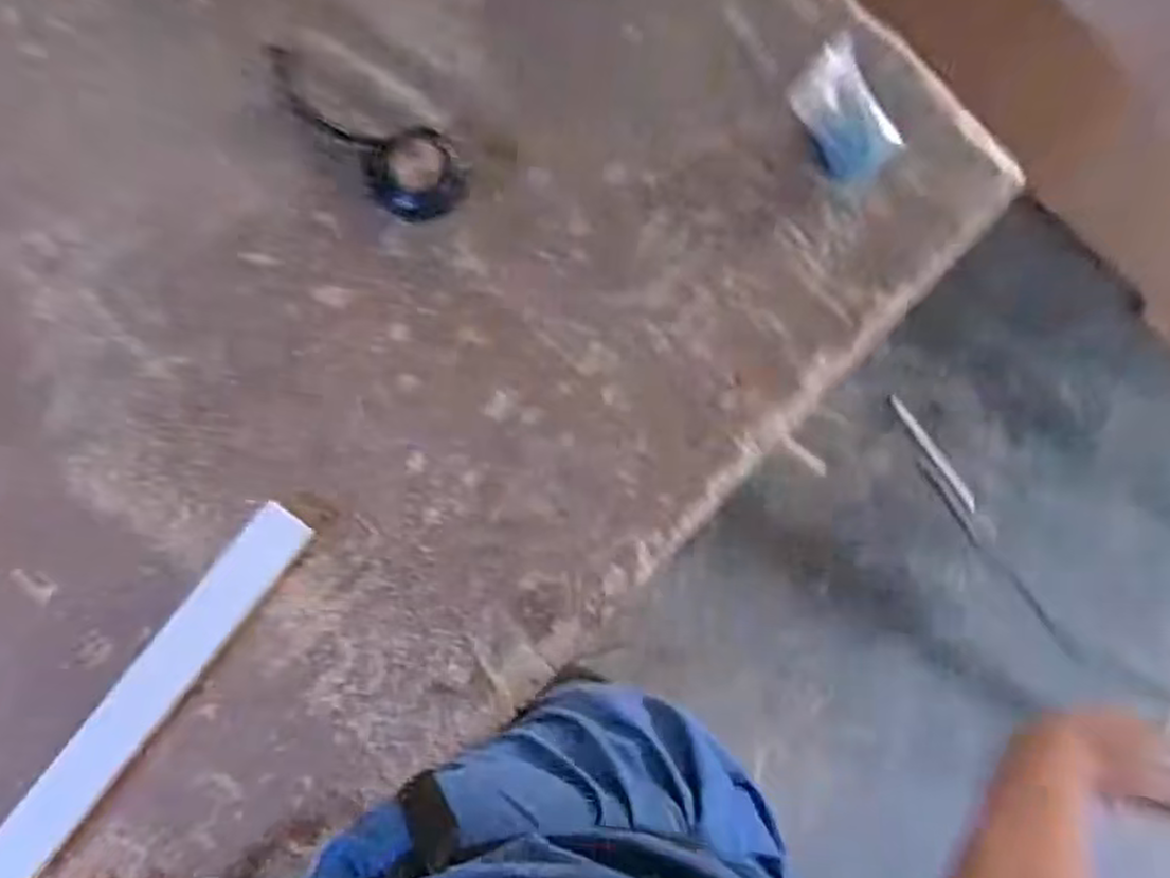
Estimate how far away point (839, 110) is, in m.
0.600
